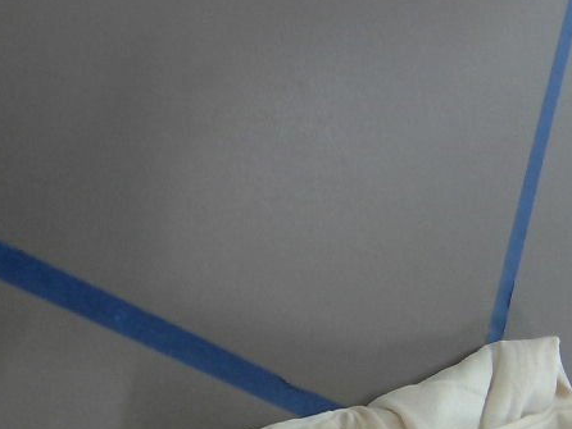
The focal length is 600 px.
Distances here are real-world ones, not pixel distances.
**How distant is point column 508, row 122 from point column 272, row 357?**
Roughly 17.3cm

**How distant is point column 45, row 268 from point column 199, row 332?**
Roughly 5.6cm

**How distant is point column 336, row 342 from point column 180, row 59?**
Roughly 12.2cm

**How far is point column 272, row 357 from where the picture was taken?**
Roughly 21.8cm

